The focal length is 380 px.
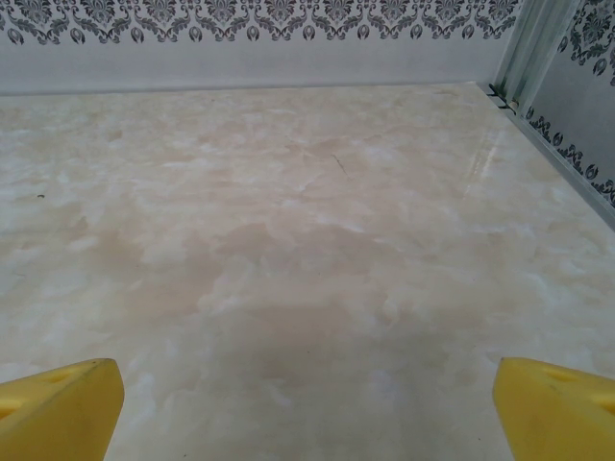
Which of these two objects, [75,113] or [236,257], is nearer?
[236,257]

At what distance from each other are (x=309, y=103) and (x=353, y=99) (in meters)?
0.046

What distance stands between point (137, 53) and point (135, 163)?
0.170 m

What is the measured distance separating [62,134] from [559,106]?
0.491 meters

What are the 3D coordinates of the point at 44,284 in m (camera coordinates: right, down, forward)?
(-0.153, 0.029, 0.218)

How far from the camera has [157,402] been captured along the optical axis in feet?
0.570

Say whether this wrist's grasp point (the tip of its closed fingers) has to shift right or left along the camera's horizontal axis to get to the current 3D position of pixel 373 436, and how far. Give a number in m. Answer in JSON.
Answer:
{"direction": "right", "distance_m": 0.028}

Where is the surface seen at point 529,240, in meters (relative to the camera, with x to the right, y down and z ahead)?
(0.149, 0.004, 0.252)

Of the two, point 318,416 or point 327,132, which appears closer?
point 318,416

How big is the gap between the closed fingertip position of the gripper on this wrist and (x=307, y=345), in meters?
0.105

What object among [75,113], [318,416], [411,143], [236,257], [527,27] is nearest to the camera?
[318,416]

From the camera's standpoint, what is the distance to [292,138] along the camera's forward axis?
0.333m

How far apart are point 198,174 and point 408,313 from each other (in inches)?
7.40

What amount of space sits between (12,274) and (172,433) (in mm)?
145

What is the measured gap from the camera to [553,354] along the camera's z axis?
194 millimetres

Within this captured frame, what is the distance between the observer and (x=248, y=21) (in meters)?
0.390

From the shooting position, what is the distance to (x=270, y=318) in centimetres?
20.6

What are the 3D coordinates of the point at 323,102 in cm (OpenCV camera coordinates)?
(1.6, -13.4, 38.1)

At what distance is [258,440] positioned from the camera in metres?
0.163

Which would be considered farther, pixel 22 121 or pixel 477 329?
pixel 22 121

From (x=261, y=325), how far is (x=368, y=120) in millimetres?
236

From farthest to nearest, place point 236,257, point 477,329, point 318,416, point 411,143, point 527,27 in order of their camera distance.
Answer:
1. point 527,27
2. point 411,143
3. point 236,257
4. point 477,329
5. point 318,416

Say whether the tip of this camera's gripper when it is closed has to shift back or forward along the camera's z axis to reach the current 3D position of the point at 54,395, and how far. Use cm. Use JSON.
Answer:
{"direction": "back", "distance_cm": 2.1}

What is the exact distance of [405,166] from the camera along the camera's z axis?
0.308 meters

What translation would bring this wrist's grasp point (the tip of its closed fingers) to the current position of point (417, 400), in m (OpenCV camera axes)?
(0.051, 0.043, 0.083)

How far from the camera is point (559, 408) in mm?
71

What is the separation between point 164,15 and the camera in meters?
0.378
